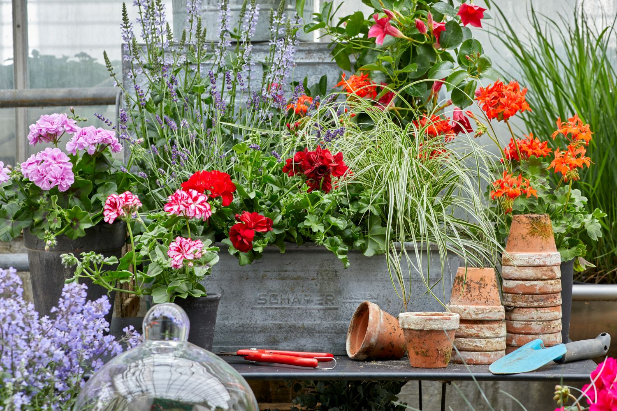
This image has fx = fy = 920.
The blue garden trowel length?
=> around 0.26 meters
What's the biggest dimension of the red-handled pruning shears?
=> around 0.25 meters
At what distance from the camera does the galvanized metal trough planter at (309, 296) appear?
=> around 2.13 meters
